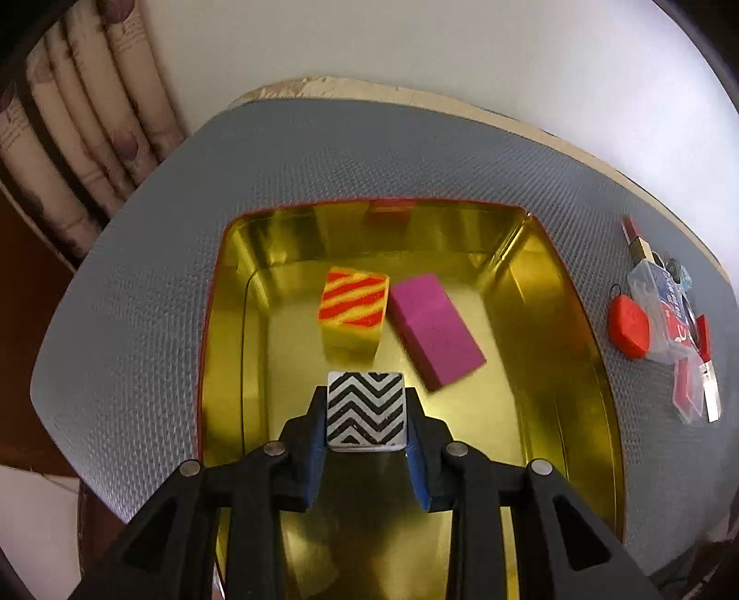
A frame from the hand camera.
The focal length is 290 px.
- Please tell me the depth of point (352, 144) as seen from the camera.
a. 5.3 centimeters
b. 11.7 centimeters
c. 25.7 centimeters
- c.
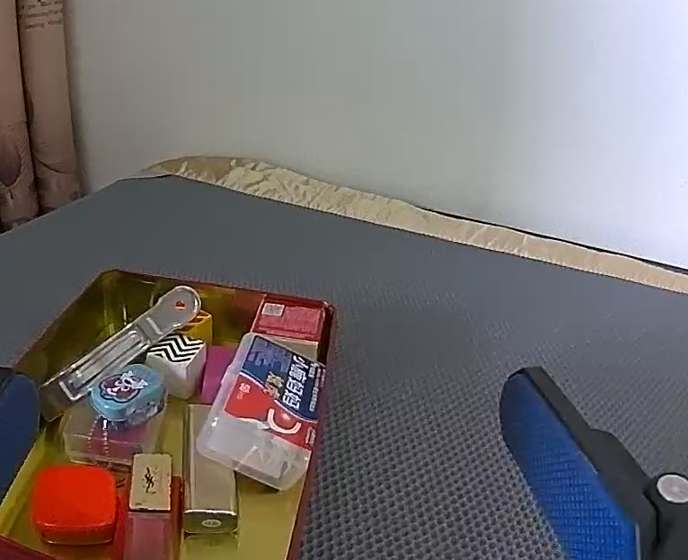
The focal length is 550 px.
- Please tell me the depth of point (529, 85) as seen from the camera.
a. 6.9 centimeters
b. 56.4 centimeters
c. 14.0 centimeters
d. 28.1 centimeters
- b.
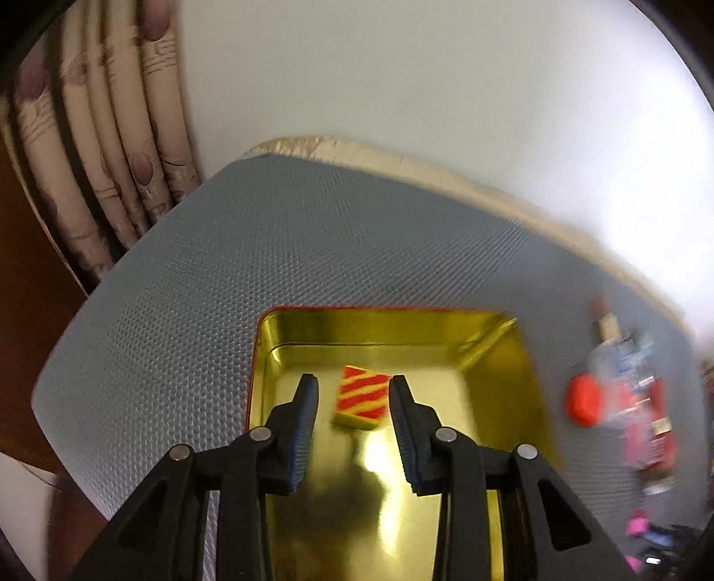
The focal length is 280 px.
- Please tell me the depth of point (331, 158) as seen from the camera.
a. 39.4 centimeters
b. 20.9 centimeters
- a.
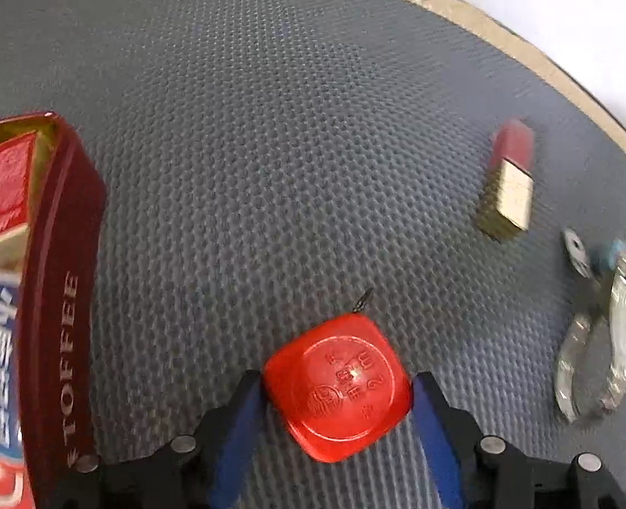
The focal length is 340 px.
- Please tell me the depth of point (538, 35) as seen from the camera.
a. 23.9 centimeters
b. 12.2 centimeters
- a.
